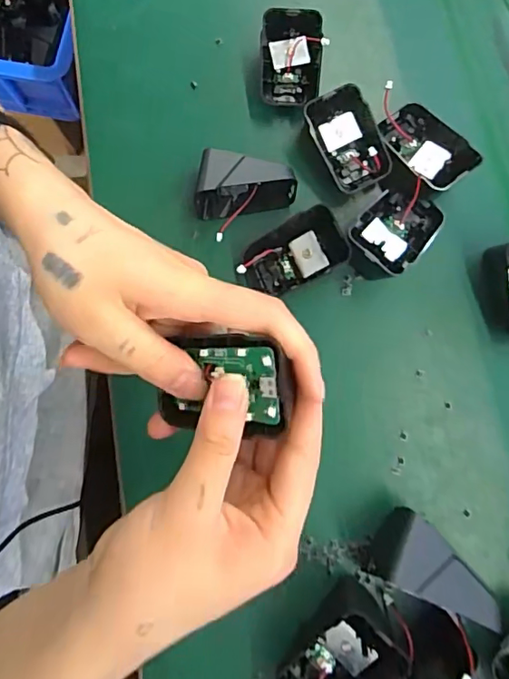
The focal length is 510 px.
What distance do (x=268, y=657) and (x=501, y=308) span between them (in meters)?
0.257

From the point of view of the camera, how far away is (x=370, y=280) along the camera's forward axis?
36.4 cm

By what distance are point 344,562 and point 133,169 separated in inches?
11.72

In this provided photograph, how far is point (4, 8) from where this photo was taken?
0.520 m

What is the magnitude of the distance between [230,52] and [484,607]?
385 mm

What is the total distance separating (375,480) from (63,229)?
0.826 feet

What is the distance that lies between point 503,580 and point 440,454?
75 mm

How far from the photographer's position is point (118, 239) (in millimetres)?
238

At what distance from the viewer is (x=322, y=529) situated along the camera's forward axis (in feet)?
1.214

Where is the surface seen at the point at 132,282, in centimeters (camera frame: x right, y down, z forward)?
(-5.6, -3.1, 23.4)

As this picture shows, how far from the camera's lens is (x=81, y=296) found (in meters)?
0.231

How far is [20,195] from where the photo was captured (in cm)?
23.8

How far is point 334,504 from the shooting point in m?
0.371

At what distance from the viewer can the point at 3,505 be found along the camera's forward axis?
38.2 cm

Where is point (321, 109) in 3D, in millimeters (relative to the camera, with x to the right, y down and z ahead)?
(47, -164, 328)

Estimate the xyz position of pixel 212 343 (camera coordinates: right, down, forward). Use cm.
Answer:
(-2.0, -0.5, 25.6)

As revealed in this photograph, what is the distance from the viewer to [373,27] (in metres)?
0.364
